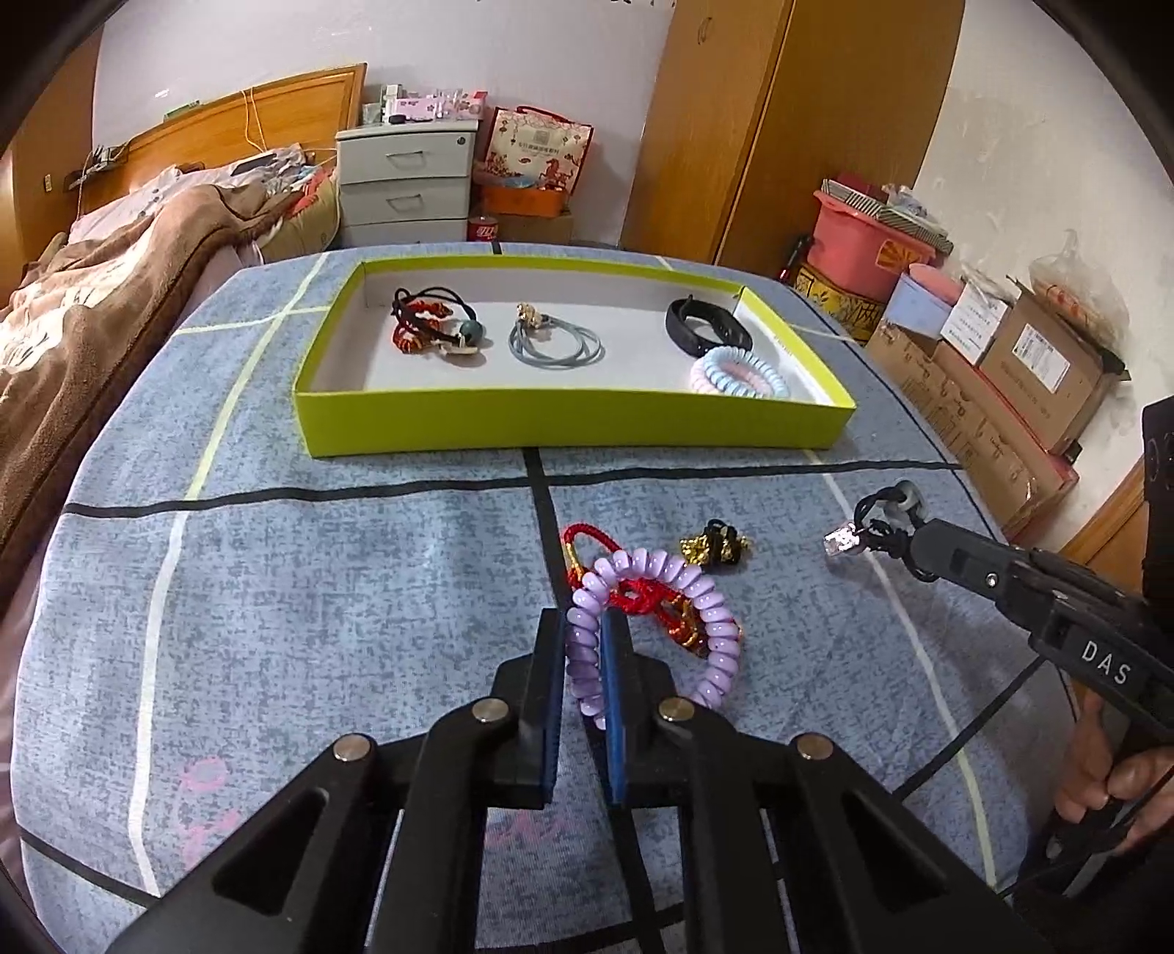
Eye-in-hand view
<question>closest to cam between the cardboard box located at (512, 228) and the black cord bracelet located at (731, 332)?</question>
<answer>The black cord bracelet</answer>
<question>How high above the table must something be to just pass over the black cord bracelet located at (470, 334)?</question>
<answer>2.0 cm</answer>
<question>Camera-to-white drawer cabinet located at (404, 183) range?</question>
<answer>94.4 cm</answer>
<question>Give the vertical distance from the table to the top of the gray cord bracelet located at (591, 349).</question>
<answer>1.7 cm</answer>
